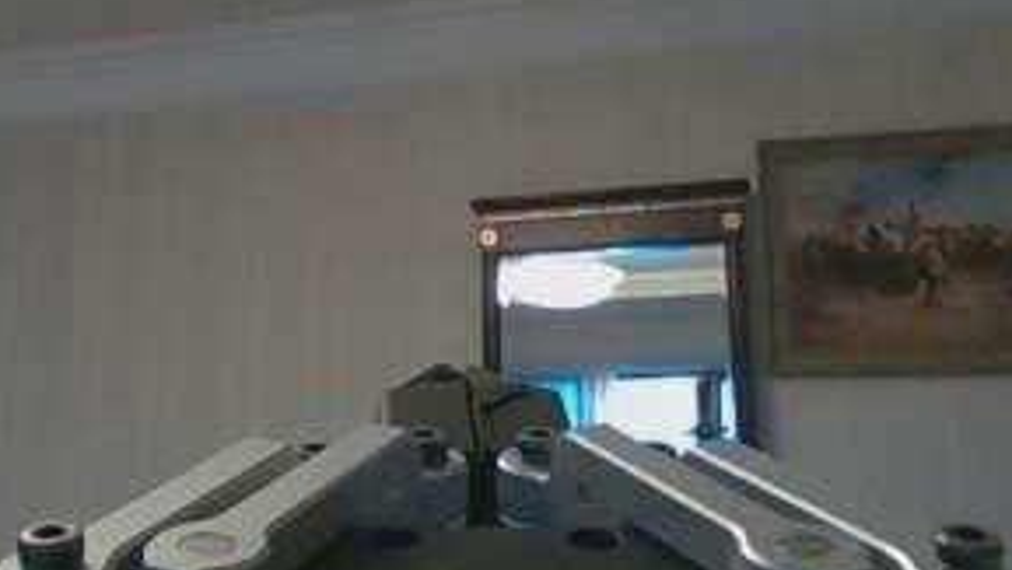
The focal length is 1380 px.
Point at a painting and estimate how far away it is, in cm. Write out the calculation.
Pixel: (926, 250)
Edge pixels: (931, 134), (944, 371)
Span in the image = √((944 − 931)² + (371 − 134)²) = 237 px
Real span ≈ 59.7 cm
Depth = focal length × real span ÷ span in the image = 1380 × 59.7 ÷ 237 = 347.6 cm
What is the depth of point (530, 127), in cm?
389.8
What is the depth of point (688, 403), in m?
3.490
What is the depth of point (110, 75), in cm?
445.6
